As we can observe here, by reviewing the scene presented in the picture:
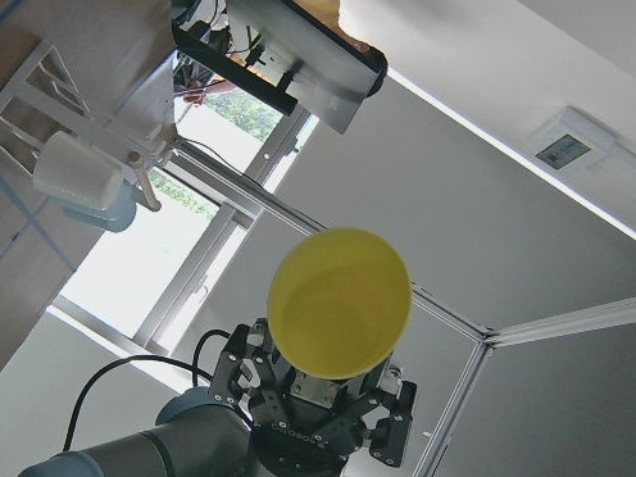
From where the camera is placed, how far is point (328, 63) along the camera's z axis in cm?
107.4

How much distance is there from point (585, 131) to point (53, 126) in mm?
2235

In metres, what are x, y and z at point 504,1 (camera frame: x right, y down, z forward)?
(0.672, -0.854, 2.232)

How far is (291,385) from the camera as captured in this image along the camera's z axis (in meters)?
0.427

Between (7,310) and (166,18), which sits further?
(7,310)

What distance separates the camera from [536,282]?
112.39 inches

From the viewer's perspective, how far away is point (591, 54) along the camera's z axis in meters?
2.235

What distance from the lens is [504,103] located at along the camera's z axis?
270.0 cm

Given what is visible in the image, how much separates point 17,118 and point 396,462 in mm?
614

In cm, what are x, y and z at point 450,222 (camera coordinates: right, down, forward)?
(62.0, -7.4, 284.2)

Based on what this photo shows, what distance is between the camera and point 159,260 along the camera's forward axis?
2.783m

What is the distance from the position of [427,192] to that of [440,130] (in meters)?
0.316

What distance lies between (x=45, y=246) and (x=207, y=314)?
150.5cm

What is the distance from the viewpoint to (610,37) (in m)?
2.227

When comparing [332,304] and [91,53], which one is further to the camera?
[91,53]

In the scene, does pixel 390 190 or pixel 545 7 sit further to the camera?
pixel 390 190

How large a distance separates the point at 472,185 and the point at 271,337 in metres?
2.602

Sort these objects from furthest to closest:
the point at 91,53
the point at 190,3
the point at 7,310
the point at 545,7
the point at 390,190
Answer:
the point at 390,190 > the point at 545,7 > the point at 190,3 > the point at 7,310 > the point at 91,53

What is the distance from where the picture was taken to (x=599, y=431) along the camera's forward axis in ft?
9.050

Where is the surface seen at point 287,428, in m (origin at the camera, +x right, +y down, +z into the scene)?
(-0.022, 0.142, 0.438)

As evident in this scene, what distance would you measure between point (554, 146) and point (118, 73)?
7.118ft

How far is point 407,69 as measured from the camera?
9.390ft

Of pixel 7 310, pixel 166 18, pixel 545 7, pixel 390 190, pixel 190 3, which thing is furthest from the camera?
pixel 390 190
